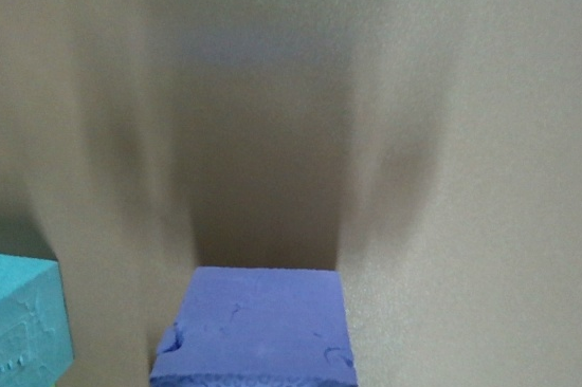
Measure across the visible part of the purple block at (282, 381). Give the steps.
Physical size ≈ 5.9 cm
Opposite edges: (151, 381), (356, 381)
Apparent size = 356 - 151 = 205 px
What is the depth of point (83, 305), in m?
0.210
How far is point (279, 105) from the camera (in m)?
0.162
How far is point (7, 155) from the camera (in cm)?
18.3
